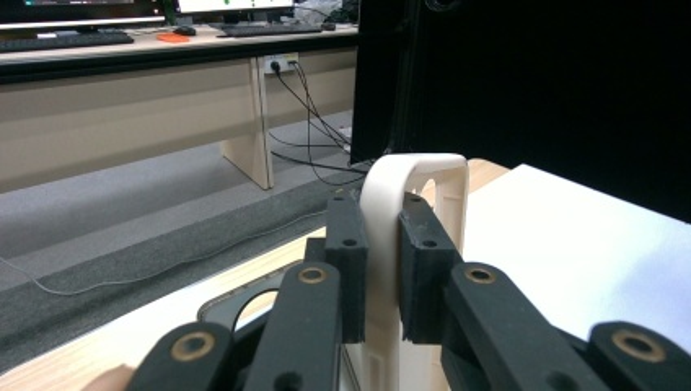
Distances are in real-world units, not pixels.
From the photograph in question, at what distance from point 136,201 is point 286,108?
34.43 inches

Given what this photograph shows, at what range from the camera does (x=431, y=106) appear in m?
1.45

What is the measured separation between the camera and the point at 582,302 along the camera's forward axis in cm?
38.9

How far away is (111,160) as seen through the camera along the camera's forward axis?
1.36 m

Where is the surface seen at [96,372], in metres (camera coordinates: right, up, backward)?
(-0.236, -0.168, -0.334)

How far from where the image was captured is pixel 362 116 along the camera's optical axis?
1591 millimetres

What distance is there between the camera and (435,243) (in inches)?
3.14

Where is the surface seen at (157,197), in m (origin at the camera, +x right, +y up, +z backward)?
(-0.945, -0.011, -1.771)

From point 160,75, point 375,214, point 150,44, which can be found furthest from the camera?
point 160,75

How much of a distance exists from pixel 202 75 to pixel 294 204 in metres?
0.70

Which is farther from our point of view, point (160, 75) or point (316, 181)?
point (316, 181)

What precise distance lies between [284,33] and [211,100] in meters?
0.42

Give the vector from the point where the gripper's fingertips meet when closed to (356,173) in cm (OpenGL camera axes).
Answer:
(5.2, 13.3, -187.7)

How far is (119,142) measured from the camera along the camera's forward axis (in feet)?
4.41

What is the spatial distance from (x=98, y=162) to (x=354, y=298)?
157.1 cm

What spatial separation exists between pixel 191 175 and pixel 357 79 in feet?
3.60

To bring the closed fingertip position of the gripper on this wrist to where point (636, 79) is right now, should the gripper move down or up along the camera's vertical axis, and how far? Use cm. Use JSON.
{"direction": "up", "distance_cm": 30.0}

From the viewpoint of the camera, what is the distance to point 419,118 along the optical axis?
1.51 metres

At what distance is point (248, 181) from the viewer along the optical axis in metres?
1.92

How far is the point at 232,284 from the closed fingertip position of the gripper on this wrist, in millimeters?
366

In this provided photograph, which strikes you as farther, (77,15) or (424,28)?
(77,15)

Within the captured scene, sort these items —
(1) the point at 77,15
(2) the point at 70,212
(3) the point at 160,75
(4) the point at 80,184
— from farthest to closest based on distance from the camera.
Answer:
1. (4) the point at 80,184
2. (2) the point at 70,212
3. (1) the point at 77,15
4. (3) the point at 160,75

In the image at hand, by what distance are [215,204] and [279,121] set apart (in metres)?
0.51

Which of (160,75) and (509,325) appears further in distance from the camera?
(160,75)

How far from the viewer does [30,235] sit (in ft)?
4.95

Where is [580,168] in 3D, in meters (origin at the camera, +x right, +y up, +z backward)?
(0.699, 0.081, -1.041)

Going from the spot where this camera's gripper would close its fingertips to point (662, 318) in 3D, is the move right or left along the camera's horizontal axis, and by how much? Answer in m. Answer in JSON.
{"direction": "right", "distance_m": 0.327}
